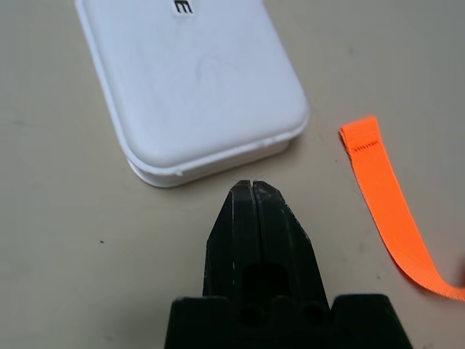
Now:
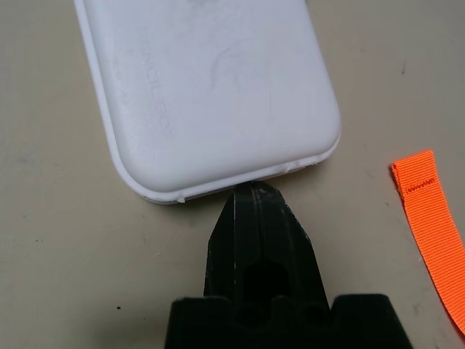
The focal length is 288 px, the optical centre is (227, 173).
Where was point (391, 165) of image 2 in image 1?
[339, 129]
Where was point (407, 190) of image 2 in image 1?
[353, 150]
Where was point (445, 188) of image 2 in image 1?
[387, 149]
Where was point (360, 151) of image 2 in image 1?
[311, 117]
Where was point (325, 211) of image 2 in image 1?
[280, 167]
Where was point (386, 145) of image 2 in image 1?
[334, 112]
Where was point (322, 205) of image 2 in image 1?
[278, 162]
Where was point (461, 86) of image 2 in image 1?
[401, 63]
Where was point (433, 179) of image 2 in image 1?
[376, 142]
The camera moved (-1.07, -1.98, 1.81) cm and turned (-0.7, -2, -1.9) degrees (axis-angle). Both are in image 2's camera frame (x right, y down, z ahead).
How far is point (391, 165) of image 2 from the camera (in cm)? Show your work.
In image 1: (339, 129)
Lens distortion: small
With the camera's turn undone = (339, 129) rotated by (0.7, 2, 1.9) degrees = (352, 129)
Disparity in x = 352 − 391 = -39 px
Pixels from centre = 352 − 227 = 125 px
Depth = (focal length × move right − pixels from centre × move ahead) ÷ disparity = (288 × (-1.07) − 125 × 1.81) ÷ (-39) = (-308.16 − 226.25) ÷ (-39) = -534.41 ÷ (-39) = 13.7 cm
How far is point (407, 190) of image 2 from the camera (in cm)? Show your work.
In image 1: (353, 150)
Lens distortion: small
With the camera's turn undone = (353, 150) rotated by (0.7, 2, 1.9) degrees = (366, 150)
Disparity in x = 366 − 407 = -41 px
Pixels from centre = 366 − 227 = 139 px
Depth = (focal length × move right − pixels from centre × move ahead) ÷ disparity = (288 × (-1.07) − 139 × 1.81) ÷ (-41) = (-308.16 − 251.59) ÷ (-41) = -559.75 ÷ (-41) = 13.7 cm
